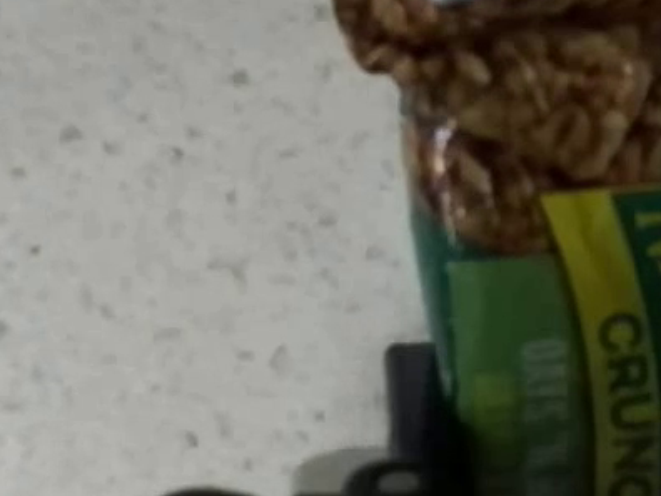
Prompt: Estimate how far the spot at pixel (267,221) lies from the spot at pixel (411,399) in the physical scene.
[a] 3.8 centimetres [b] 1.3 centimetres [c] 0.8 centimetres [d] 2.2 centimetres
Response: a

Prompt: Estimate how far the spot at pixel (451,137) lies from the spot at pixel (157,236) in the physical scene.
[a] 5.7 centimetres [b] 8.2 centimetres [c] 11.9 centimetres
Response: a

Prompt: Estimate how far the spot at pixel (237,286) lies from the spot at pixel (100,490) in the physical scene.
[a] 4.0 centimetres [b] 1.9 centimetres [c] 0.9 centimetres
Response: a

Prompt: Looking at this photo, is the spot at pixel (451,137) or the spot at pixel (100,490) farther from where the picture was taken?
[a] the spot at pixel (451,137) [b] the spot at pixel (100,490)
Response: b

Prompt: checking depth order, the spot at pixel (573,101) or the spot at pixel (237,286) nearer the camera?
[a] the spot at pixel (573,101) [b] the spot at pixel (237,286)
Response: a

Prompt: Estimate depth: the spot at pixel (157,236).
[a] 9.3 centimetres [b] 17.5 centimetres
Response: b

